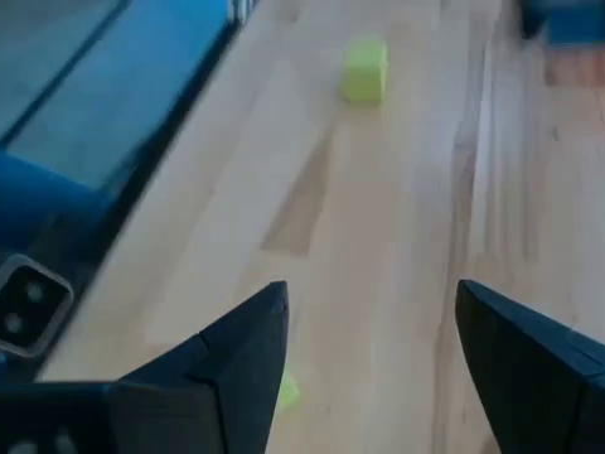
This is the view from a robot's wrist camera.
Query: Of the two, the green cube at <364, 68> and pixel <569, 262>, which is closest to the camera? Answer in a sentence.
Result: Pixel <569, 262> is nearer.
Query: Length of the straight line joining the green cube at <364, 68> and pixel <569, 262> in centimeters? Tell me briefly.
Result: About 18.6 cm apart.
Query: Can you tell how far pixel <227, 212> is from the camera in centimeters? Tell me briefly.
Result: Estimated at 28.2 cm.
